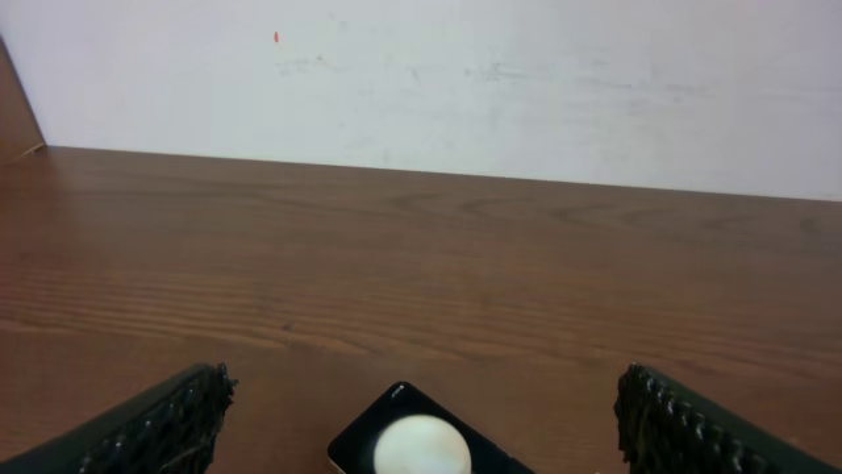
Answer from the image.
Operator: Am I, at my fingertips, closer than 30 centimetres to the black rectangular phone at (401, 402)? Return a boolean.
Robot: True
